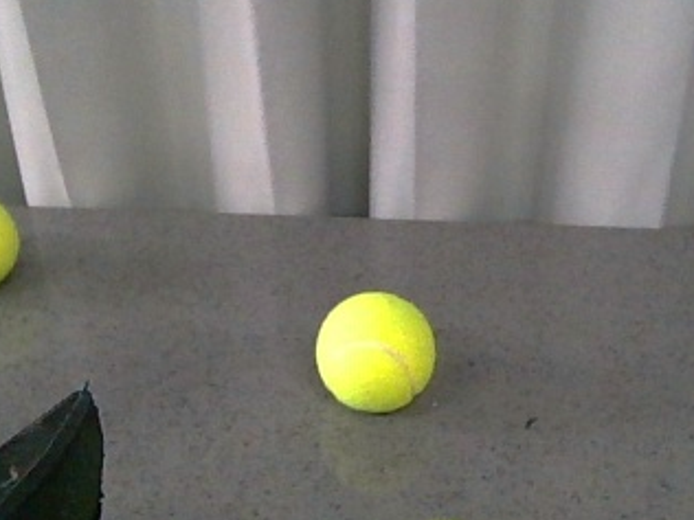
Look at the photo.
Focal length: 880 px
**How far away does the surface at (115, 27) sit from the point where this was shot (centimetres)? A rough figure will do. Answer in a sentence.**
The camera sees the surface at (115, 27) at a depth of 67 cm.

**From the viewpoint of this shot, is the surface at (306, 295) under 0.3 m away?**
no

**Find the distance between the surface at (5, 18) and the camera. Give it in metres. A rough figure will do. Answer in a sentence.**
The range from the camera to the surface at (5, 18) is 0.63 m.

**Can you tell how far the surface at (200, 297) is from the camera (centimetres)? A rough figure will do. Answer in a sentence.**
The surface at (200, 297) appears at a camera distance of 62 cm.

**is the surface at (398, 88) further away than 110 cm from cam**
no

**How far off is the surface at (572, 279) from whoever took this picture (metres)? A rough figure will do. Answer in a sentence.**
The z-distance from the camera to the surface at (572, 279) is 0.64 m.

